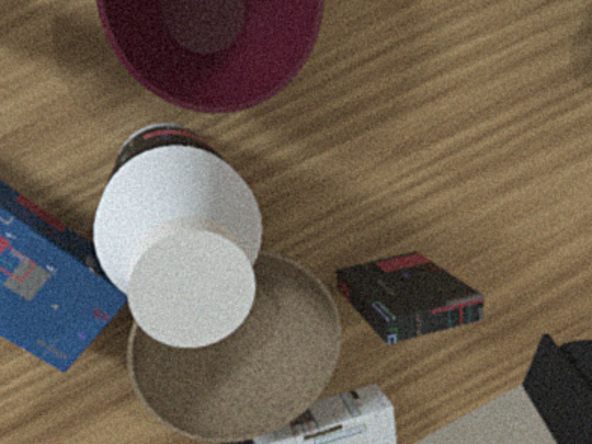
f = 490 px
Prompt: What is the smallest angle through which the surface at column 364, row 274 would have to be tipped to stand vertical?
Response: 0°

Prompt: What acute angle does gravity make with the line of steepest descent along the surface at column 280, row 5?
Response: 33°

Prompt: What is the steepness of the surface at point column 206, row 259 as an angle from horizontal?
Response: 0°

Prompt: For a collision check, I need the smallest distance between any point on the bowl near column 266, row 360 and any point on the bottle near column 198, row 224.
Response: 6 mm

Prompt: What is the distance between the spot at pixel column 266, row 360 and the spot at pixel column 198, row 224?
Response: 187 mm

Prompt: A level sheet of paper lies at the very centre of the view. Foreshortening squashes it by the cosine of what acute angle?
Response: 23°

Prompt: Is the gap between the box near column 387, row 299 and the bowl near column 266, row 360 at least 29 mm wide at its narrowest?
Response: no

